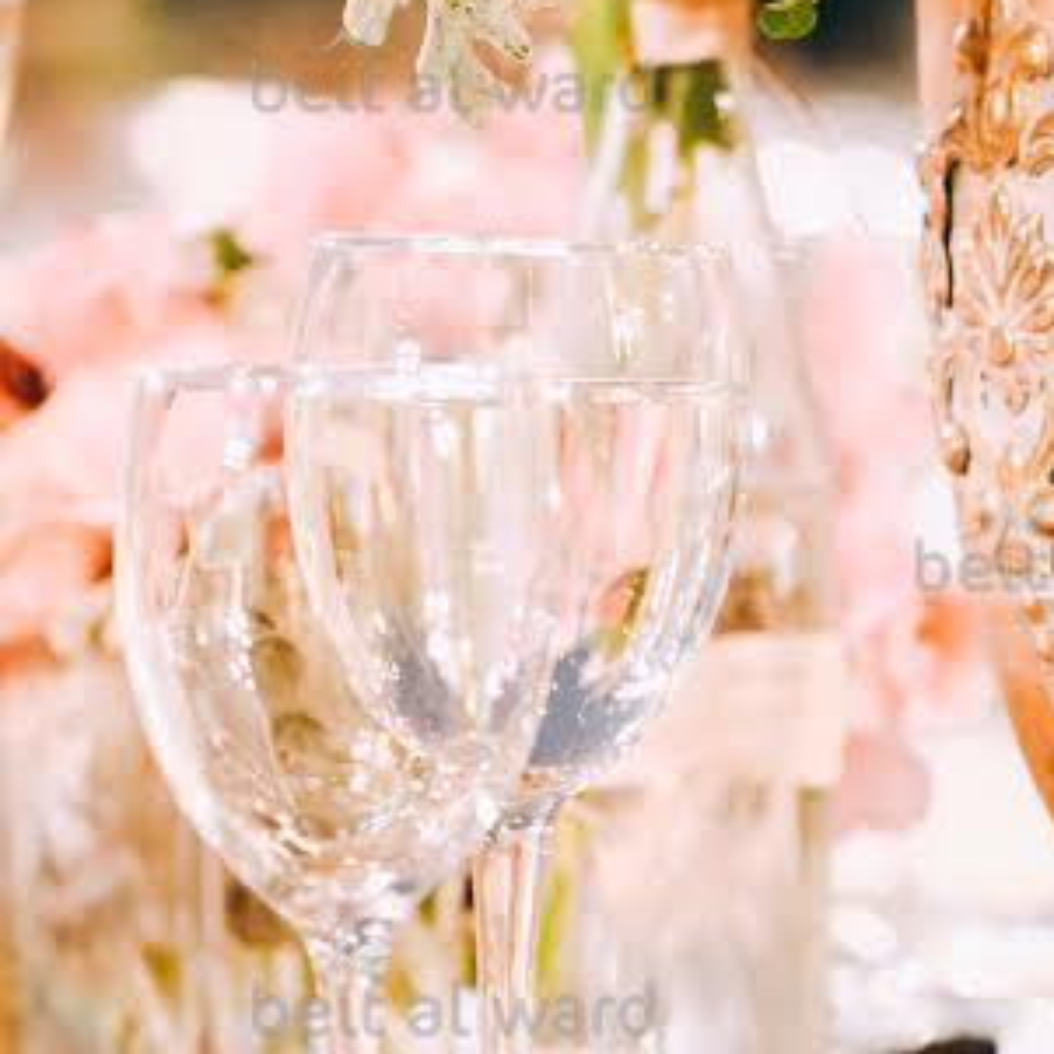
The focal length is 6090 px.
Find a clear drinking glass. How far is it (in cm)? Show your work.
Pixel: (572, 351)
Endpoints: (530, 989), (544, 239)
Size in pixels = √((544 - 530)² + (989 - 239)²) = 750 px
Physical size ≈ 14.3 cm
Depth = focal length × physical size / size in pixels = 6090 × 14.3 / 750 = 116.1 cm
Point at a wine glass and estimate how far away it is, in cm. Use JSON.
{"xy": [299, 667], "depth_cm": 105.9}
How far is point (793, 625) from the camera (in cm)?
132.4
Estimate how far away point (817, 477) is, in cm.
134.0
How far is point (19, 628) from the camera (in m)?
1.24
